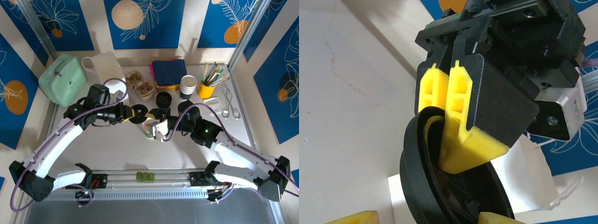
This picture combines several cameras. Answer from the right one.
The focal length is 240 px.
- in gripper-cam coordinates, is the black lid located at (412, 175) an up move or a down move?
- Up.
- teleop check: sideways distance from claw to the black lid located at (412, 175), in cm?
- 0.7 centimetres left.
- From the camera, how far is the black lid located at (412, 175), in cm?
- 9.8 centimetres.
